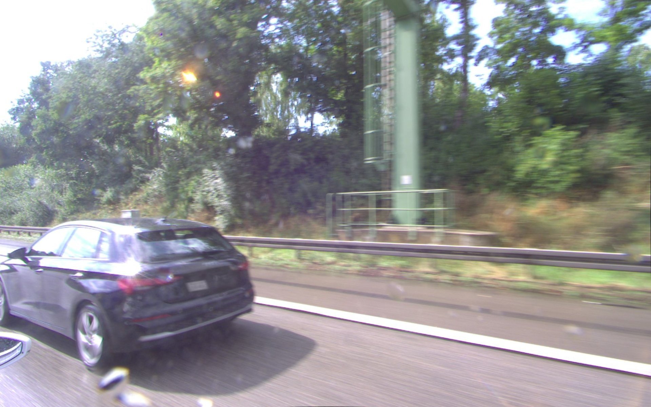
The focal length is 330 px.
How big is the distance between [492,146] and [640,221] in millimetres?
5015

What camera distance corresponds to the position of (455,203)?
11386 millimetres

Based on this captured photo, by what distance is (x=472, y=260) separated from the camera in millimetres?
7068

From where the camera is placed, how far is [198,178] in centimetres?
1974

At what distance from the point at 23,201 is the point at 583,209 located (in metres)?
39.1

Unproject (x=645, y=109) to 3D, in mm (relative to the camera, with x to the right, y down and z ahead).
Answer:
(9878, -2968, 10291)

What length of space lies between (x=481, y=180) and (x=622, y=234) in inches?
154

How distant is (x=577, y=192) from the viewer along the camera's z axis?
10.2 m

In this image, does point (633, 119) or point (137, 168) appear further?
point (137, 168)

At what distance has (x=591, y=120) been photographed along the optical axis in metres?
12.2

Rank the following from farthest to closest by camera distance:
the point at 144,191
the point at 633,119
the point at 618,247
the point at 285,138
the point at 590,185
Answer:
the point at 144,191
the point at 285,138
the point at 633,119
the point at 590,185
the point at 618,247

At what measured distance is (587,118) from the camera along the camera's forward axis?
38.4ft

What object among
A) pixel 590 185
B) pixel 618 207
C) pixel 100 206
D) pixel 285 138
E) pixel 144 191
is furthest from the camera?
pixel 100 206

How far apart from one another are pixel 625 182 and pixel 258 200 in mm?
13070

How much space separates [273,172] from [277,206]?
208 cm

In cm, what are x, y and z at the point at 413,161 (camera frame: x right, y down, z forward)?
(264, -140, 1003)

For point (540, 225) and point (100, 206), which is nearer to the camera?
point (540, 225)

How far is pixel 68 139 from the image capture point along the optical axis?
2855 cm

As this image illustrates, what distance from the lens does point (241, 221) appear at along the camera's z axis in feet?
50.0

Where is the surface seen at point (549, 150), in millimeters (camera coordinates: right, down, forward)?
(6962, -1787, 10361)

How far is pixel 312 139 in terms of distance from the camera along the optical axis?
1727cm

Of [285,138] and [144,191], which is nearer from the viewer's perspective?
[285,138]

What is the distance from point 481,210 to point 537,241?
6.23ft
